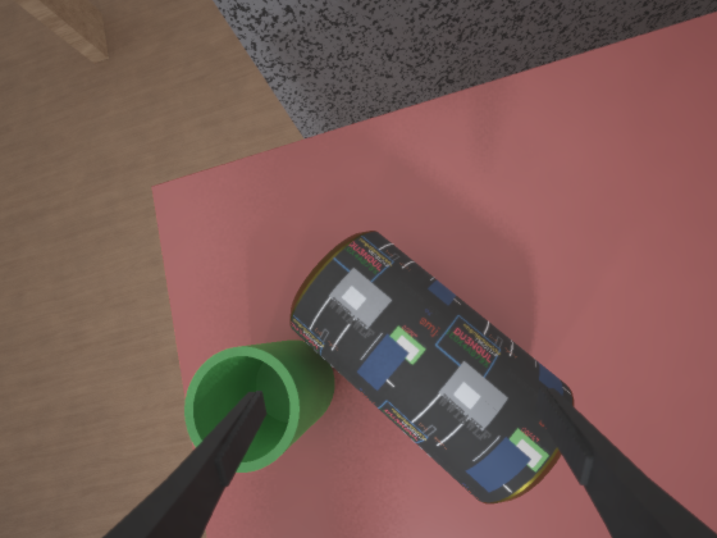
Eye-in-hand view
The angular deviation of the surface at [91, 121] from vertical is 90 deg.
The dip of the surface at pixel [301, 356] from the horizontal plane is 90 deg.
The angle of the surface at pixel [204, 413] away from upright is 0 deg.
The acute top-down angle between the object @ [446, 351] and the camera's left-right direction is 41 deg.
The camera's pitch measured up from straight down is 15 deg.
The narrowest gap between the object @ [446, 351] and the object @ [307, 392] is 0.3 inches.
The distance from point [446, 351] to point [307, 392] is 2.7 inches.
